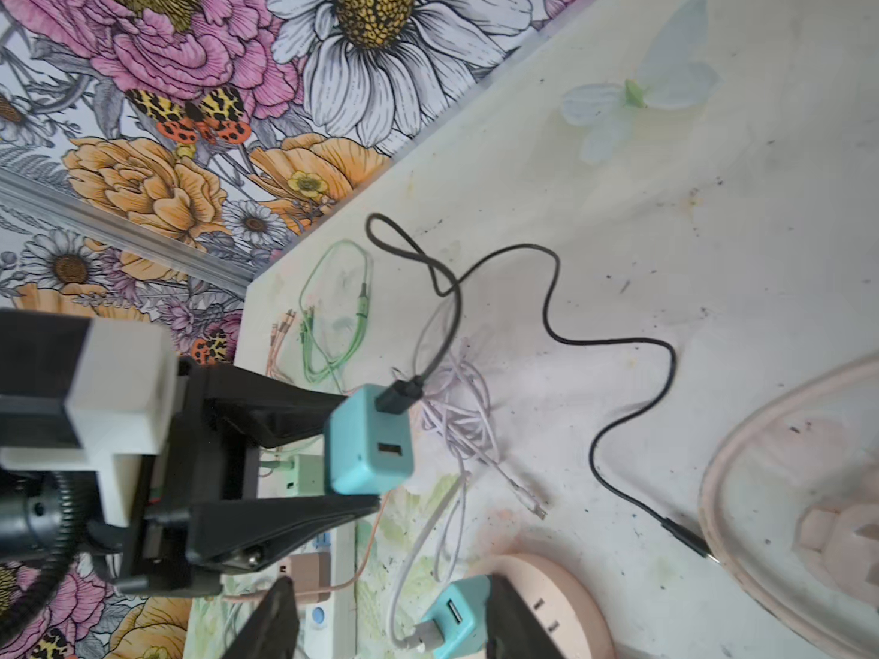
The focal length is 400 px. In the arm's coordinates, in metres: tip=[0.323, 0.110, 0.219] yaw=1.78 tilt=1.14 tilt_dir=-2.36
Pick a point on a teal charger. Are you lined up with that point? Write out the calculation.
Teal charger: at (366, 434)
Where the gripper would land if lowered straight down: (674, 566)
Gap right in the image ~ -0.050 m
Gap up in the image ~ 0.052 m
Image right, in the arm's axes = (cos(yaw), sin(yaw)) = (cos(1.78), sin(1.78)) = (-0.208, 0.978)
Image up, in the arm's axes = (-sin(yaw), cos(yaw)) = (-0.978, -0.208)
Move = gap right * image right + gap up * image up = -0.050 * (-0.208, 0.978) + 0.052 * (-0.978, -0.208) = (-0.040, -0.060) m
Target = tip + move = (0.323, 0.110) + (-0.040, -0.060) = (0.283, 0.050) m
Length of the move = sqrt((-0.040)**2 + (-0.060)**2) = 0.072 m
Lined up (within 0.02 m)? 0.072 >= 0.02, so no
